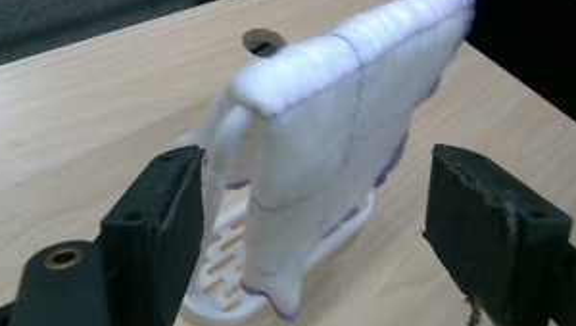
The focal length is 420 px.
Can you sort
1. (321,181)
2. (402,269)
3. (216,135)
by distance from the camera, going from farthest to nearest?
(402,269) → (321,181) → (216,135)

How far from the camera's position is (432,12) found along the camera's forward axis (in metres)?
0.166

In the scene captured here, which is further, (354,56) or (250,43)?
(250,43)

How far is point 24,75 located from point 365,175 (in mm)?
300

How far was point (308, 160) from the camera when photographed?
0.140m

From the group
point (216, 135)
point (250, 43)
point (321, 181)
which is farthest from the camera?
point (250, 43)

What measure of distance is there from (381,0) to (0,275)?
20.00 inches

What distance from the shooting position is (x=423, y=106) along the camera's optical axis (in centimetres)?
44.1

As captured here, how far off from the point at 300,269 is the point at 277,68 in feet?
0.359

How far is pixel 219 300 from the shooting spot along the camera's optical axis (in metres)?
0.263

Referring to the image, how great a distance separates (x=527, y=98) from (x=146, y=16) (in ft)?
3.896

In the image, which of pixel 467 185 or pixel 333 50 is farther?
pixel 333 50

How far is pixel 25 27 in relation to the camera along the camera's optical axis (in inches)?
46.34

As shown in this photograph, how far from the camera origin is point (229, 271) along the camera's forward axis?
276mm

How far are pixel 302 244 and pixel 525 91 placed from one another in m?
0.443

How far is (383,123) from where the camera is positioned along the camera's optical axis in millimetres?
182

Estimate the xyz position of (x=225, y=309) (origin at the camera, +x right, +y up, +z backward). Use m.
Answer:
(-0.038, -0.088, -0.255)

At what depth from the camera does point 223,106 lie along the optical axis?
12.9 cm

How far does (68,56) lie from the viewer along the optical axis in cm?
36.5

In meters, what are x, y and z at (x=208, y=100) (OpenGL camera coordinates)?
(-0.072, 0.056, -0.374)

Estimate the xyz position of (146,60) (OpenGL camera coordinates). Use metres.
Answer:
(-0.132, 0.096, -0.384)

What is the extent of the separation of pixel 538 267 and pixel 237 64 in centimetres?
37.0

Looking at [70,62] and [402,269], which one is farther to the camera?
[70,62]
